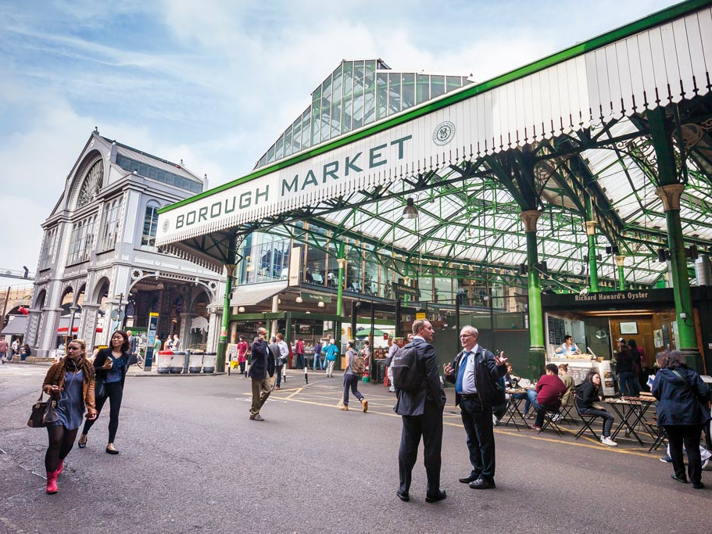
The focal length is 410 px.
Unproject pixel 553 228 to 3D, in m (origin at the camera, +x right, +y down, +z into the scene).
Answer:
(11.02, -2.14, 22.87)

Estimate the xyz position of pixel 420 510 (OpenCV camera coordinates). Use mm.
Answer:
(592, 2244, 3788)

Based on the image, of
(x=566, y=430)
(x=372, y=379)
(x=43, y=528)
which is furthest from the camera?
(x=372, y=379)

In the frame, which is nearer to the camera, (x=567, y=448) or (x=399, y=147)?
(x=567, y=448)

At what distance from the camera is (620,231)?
69.1 ft

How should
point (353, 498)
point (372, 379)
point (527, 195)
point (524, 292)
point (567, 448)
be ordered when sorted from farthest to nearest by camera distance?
point (524, 292)
point (372, 379)
point (527, 195)
point (567, 448)
point (353, 498)

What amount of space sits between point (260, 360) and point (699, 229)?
2648 centimetres

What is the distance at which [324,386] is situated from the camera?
1598cm

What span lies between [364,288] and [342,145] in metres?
23.4

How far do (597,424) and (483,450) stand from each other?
537 centimetres

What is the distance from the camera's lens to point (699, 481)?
4.69 m

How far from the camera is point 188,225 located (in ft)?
50.8

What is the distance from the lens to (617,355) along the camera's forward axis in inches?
468

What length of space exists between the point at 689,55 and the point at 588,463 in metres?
6.01

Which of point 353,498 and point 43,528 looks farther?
point 353,498

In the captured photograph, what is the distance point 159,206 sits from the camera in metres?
32.8

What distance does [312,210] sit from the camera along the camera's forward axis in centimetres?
1642

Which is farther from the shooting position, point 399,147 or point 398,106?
point 398,106

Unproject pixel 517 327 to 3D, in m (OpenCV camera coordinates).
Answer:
(5.54, 2.09, 14.05)

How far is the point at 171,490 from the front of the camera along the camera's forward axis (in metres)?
4.15

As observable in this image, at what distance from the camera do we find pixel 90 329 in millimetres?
30622

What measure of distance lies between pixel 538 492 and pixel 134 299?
42824 mm

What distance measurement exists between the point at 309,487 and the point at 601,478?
3.49 meters
